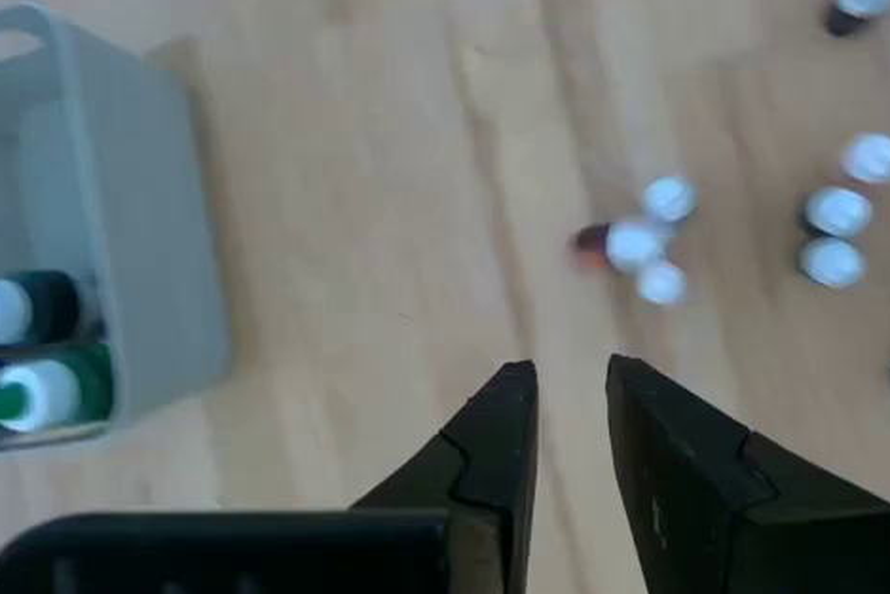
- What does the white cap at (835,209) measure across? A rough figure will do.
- A gripper closing on the white cap at (835,209) needs an opening of about 24 millimeters.
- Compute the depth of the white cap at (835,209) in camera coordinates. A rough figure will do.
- From the lens, the white cap at (835,209) is about 227 millimeters away.
